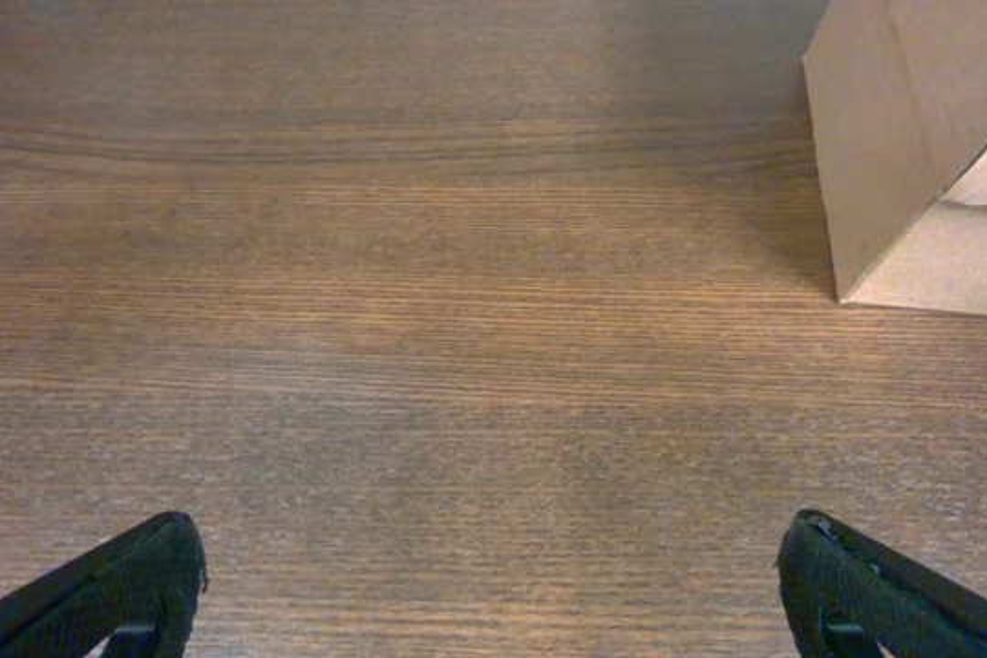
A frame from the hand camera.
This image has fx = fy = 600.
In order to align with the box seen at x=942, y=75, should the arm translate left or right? right
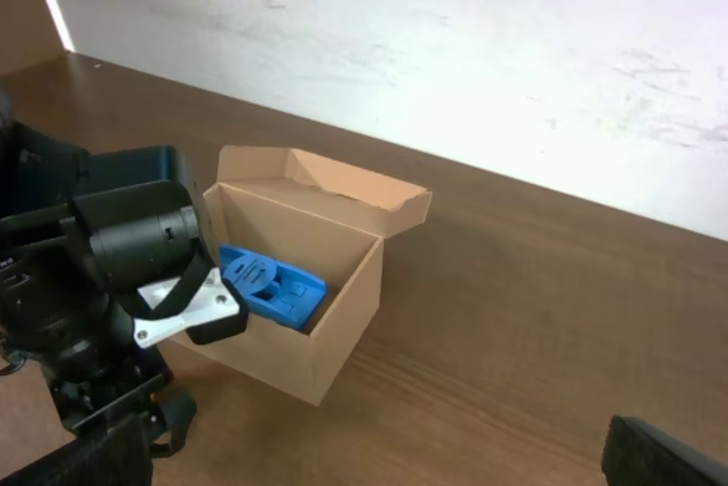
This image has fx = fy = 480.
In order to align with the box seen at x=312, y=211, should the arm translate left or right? left
